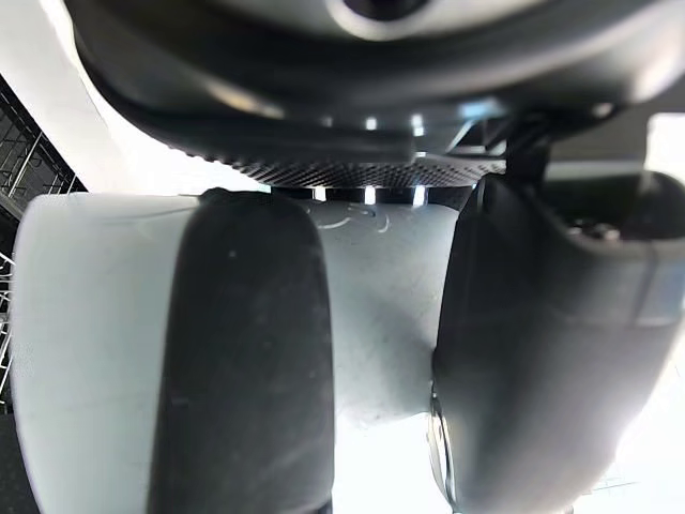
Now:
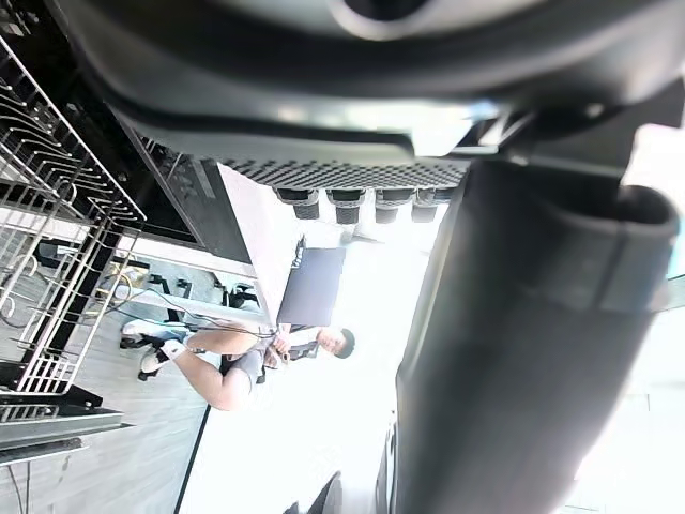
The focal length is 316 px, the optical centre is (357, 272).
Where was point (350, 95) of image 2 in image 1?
moved
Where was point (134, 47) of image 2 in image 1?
on the gripper
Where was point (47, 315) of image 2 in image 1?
out of view
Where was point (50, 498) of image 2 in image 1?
out of view
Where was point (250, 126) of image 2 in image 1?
on the gripper
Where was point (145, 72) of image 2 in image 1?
on the gripper
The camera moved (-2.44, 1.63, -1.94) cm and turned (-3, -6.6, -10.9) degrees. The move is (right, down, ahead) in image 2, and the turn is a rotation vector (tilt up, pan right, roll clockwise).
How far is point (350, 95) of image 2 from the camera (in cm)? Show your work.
In image 1: it moved, so can't triangulate
Estimated depth ≈ 4.5 cm
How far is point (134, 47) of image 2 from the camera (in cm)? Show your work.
In image 1: it moves with the camera, so can't triangulate
Estimated depth ≈ 4.1 cm
